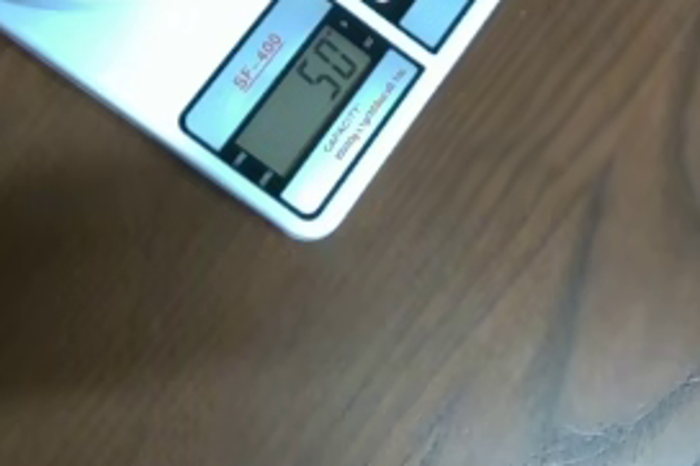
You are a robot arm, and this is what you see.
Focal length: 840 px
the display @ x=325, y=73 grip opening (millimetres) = 20
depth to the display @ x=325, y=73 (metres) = 0.282
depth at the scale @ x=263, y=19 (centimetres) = 28.0
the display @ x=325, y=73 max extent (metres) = 0.051
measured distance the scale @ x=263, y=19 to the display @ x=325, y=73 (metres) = 0.027
